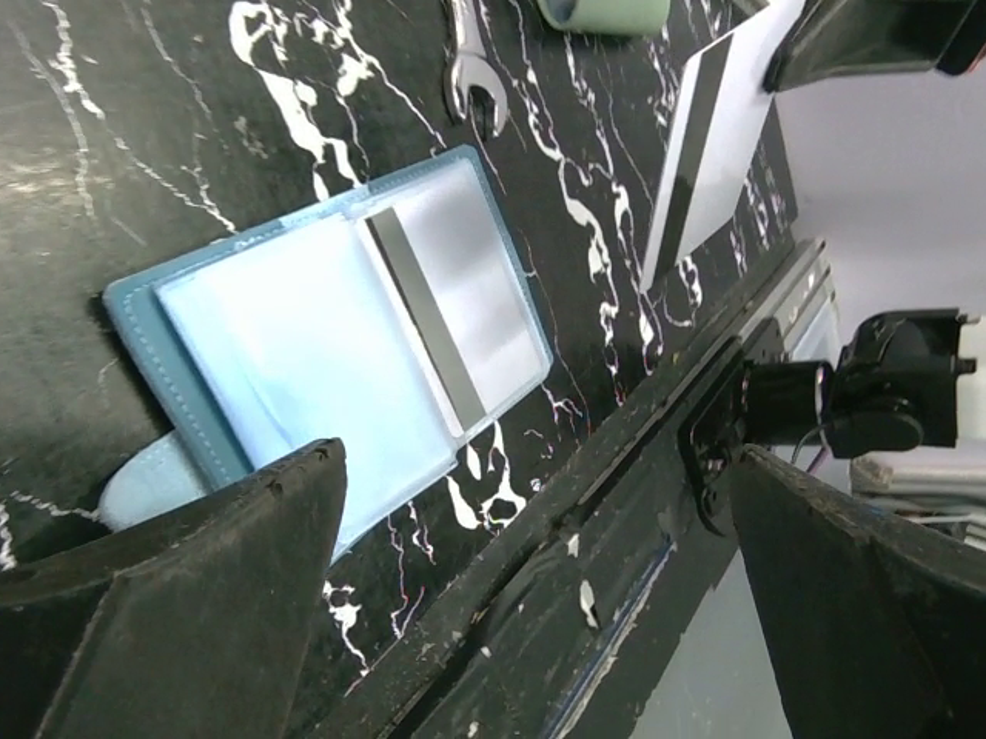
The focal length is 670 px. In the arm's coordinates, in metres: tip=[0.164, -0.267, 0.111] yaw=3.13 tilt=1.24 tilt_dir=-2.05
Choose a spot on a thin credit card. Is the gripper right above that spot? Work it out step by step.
Thin credit card: at (723, 103)
Going straight down, the gripper lands at: (282, 456)
Error right in the image ≈ 0.048 m
Error up in the image ≈ 0.097 m
Image right, in the arm's axes = (cos(yaw), sin(yaw)) = (cos(3.13), sin(3.13)) = (-1.000, 0.012)
Image up, in the arm's axes = (-sin(yaw), cos(yaw)) = (-0.012, -1.000)
Move = error right × image right + error up × image up = 0.048 × (-1.000, 0.012) + 0.097 × (-0.012, -1.000) = (-0.049, -0.096) m
New position = tip + move = (0.164, -0.267) + (-0.049, -0.096) = (0.115, -0.363) m
Distance to move = √((-0.049)² + (-0.096)²) = 0.108 m
Lined up (within 0.02 m)? 0.108 ≥ 0.02, so no
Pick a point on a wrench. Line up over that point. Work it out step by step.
Wrench: at (469, 73)
Going straight down, the gripper lands at: (282, 456)
Error right in the image ≈ 0.071 m
Error up in the image ≈ 0.162 m
Image right, in the arm's axes = (cos(yaw), sin(yaw)) = (cos(3.13), sin(3.13)) = (-1.000, 0.012)
Image up, in the arm's axes = (-sin(yaw), cos(yaw)) = (-0.012, -1.000)
Move = error right × image right + error up × image up = 0.071 × (-1.000, 0.012) + 0.162 × (-0.012, -1.000) = (-0.073, -0.161) m
New position = tip + move = (0.164, -0.267) + (-0.073, -0.161) = (0.091, -0.428) m
Distance to move = √((-0.073)² + (-0.161)²) = 0.177 m
Already lined up (within 0.02 m)? 0.177 ≥ 0.02, so no
